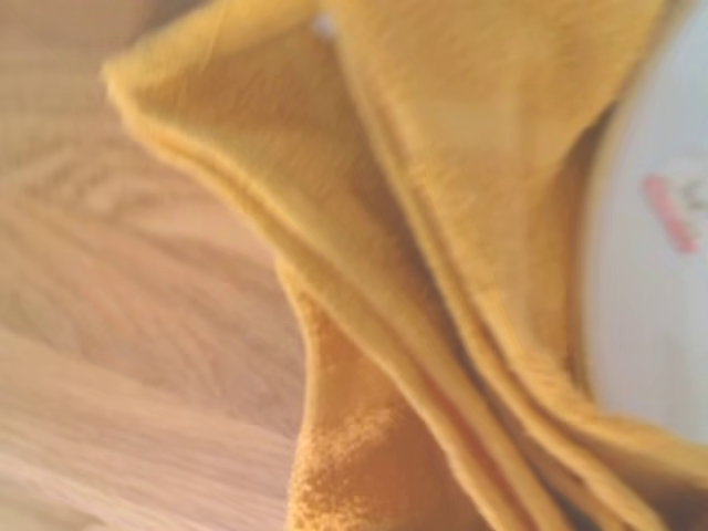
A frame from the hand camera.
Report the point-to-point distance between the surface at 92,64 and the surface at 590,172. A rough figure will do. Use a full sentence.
The distance from the surface at 92,64 to the surface at 590,172 is 17 cm.
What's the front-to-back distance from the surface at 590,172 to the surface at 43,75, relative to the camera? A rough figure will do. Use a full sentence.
With the surface at 590,172 set to zero depth, the surface at 43,75 sits at 4 cm.
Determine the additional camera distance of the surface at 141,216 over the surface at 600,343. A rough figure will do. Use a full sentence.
Along the optical axis, the surface at 141,216 lies beyond the surface at 600,343 by 4 cm.
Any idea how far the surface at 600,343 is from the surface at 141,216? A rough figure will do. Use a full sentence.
The actual distance between the surface at 600,343 and the surface at 141,216 is close to 16 cm.
